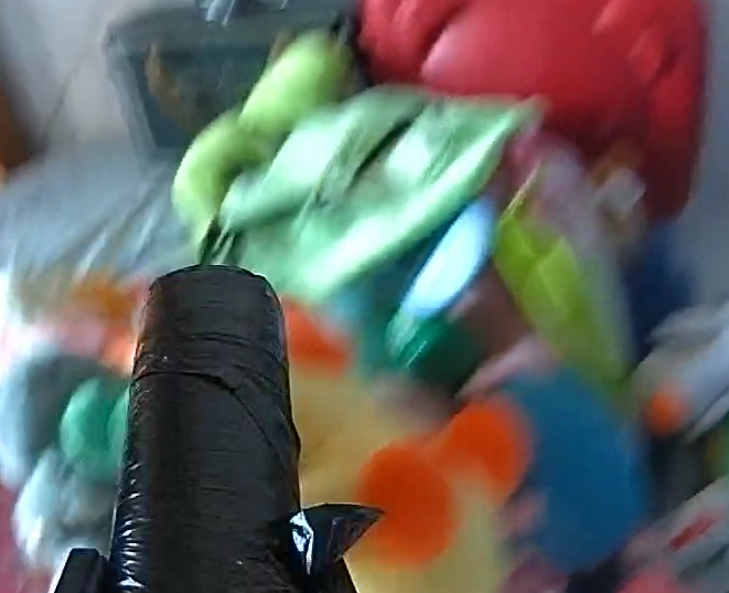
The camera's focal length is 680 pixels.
[request] What's the z-distance of point (360, 140) from the camera? Tell me briefly.
[reply] Looks like 18.2 in.
[request] How far apart are point (239, 241) and the black roll near (207, 576) in real space, point to point? Tell me briefly.
[reply] Best guess: 12.8 in.
[request] Depth reading at the black roll near (207, 576)? Tell me briefly.
[reply] Maybe 3.9 in.
[request] How far is point (614, 358) from point (419, 382)? Answer in a sentence.
[reply] I'd say 4.2 in.
[request] Which is nearer to us in this shot, point (419, 382) or point (610, 558)? Answer in a sentence.
[reply] Point (610, 558) sits closer.
[request] Depth to point (66, 480), please. Tell me briefly.
[reply] 10.6 in or so.
[request] How much more distant from the viewpoint is point (370, 179) than point (614, 358)? Answer in a sentence.
[reply] I'd say 3.2 in.
[request] How far are point (360, 140) and point (370, 179) from each other? Answer in a sentence.
[reply] The distance is about 1.9 in.
